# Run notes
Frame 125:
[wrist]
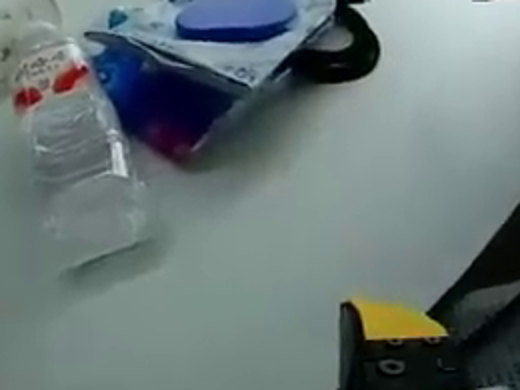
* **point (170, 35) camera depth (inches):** 9.8
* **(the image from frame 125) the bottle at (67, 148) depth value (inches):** 7.2
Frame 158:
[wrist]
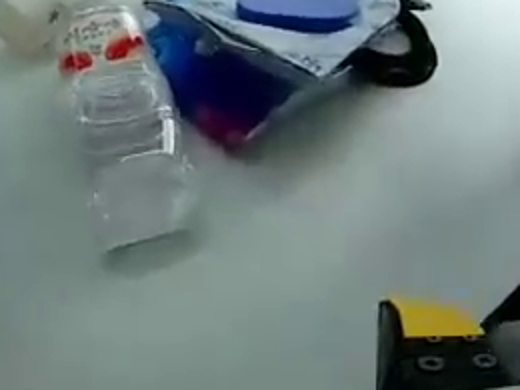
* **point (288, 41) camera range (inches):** 8.6
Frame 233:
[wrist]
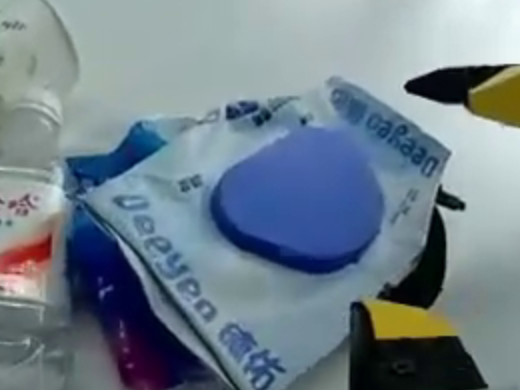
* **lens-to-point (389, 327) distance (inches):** 4.0
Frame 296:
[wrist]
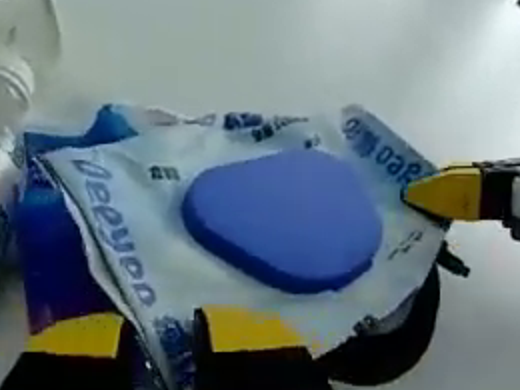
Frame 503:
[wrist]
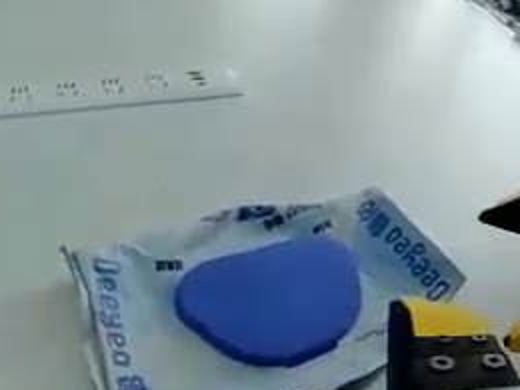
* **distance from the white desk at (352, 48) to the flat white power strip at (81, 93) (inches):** 14.6
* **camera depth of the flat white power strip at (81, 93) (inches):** 13.2
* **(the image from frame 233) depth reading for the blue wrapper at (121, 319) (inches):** 6.7
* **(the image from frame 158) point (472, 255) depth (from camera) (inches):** 8.2
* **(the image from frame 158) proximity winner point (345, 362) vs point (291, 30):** point (345, 362)
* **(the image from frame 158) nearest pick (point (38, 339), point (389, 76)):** point (38, 339)
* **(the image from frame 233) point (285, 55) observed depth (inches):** 13.2
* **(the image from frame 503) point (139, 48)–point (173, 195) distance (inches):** 8.6
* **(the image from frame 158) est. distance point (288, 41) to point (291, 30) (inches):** 0.8
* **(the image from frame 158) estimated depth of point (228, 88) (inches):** 9.3
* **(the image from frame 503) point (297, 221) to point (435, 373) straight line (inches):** 7.7
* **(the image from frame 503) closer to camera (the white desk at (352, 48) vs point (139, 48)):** point (139, 48)
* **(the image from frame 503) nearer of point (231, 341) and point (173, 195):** point (231, 341)
